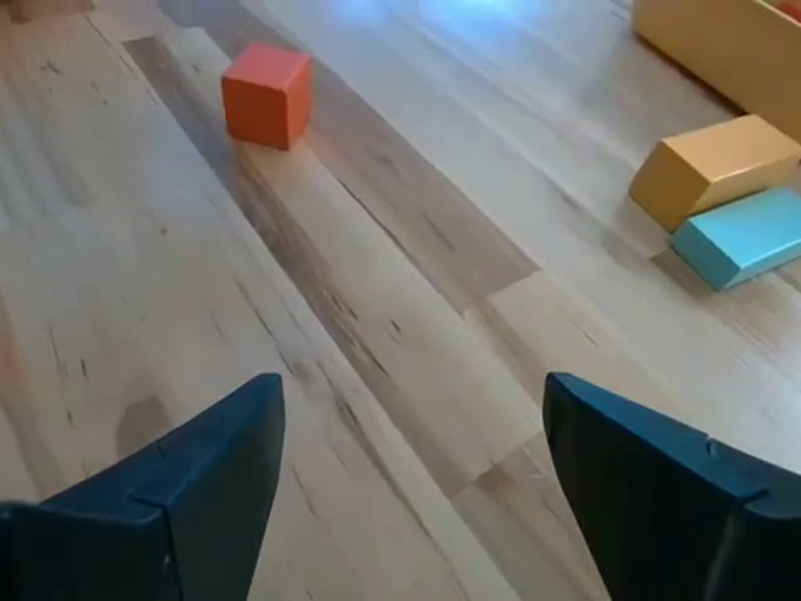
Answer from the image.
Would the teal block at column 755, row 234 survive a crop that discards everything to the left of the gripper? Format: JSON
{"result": "yes"}
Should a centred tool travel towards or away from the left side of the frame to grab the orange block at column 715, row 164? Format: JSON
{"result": "away from"}
